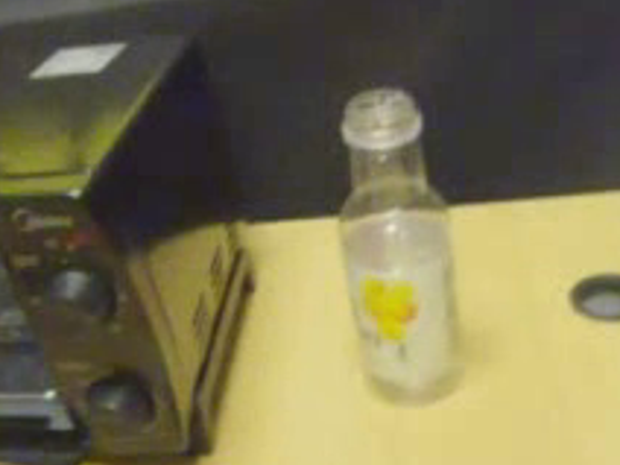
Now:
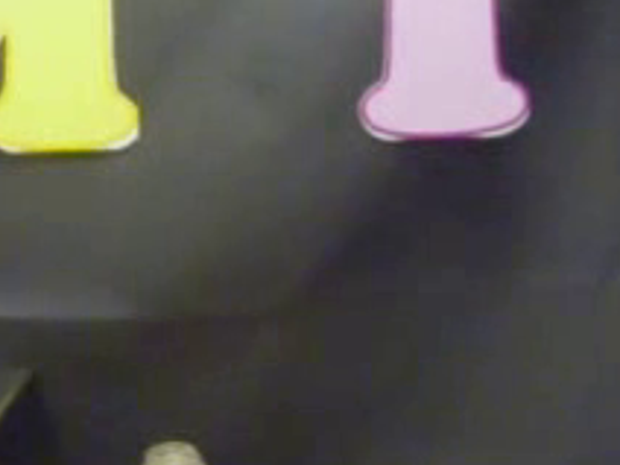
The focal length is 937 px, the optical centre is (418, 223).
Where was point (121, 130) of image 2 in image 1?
out of view
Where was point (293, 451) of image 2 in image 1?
[502, 121]
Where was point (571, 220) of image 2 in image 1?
out of view
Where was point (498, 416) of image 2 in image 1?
out of view
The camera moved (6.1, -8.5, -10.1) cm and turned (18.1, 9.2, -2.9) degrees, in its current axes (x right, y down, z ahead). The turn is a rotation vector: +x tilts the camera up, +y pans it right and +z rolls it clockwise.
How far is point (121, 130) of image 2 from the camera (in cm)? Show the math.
In image 1: out of view, so can't triangulate
Estimated depth ≈ 84.8 cm
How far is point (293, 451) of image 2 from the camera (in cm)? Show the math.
In image 1: (502, 121)
Lens distortion: too large to triangulate
Estimated depth ≈ 91.4 cm
